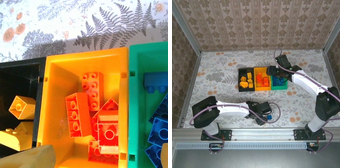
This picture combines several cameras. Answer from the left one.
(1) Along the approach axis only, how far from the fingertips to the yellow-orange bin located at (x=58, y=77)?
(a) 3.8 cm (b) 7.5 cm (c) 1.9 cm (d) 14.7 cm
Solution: d
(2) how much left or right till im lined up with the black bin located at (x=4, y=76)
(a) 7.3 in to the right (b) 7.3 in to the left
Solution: b
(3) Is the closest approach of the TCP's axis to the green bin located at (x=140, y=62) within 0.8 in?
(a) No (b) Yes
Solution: a
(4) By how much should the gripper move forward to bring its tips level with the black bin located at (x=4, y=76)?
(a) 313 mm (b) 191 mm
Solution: b
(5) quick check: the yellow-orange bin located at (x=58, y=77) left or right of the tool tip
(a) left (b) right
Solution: a
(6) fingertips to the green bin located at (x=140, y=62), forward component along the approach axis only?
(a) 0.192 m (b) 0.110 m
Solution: b
